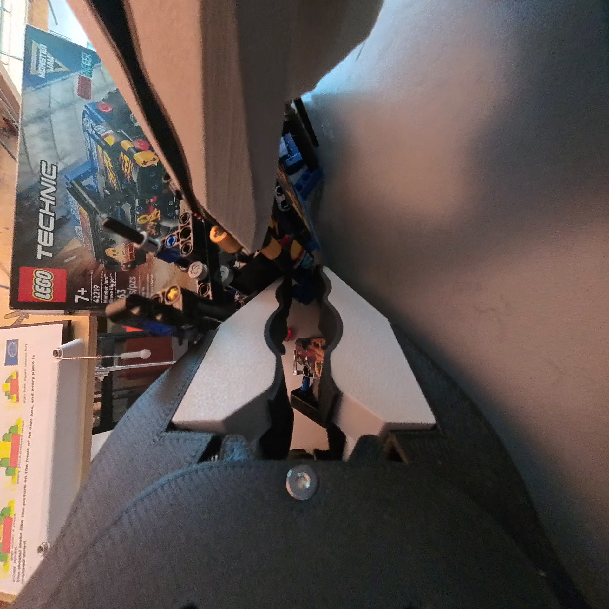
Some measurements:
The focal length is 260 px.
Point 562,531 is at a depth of 0.063 m.
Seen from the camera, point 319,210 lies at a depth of 0.158 m.
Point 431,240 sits 0.094 m from the camera.
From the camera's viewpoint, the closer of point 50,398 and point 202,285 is point 202,285.
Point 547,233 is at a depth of 0.066 m.
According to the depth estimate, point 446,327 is 0.089 m from the camera.
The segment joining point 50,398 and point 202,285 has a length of 0.292 m.
